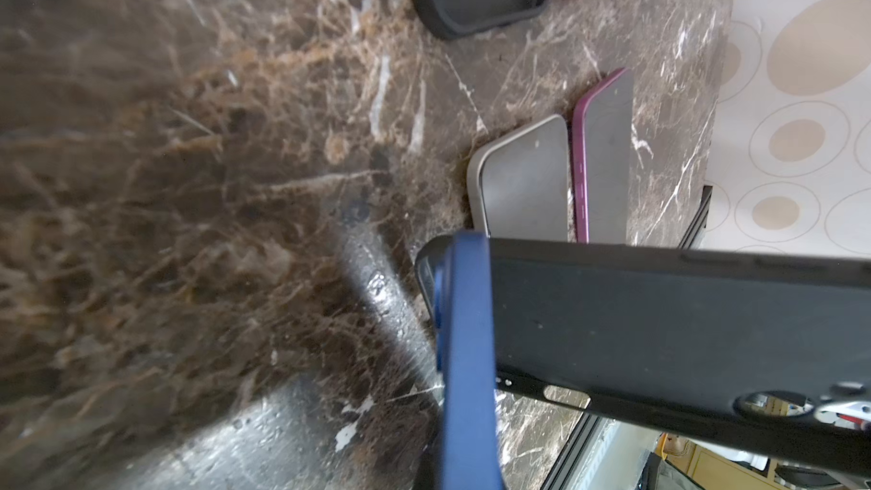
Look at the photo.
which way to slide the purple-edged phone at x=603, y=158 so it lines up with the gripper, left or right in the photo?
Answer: Left
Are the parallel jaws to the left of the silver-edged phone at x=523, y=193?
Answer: Yes
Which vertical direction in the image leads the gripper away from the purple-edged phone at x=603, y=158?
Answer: Down
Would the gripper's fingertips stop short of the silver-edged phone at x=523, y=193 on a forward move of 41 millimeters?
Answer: Yes
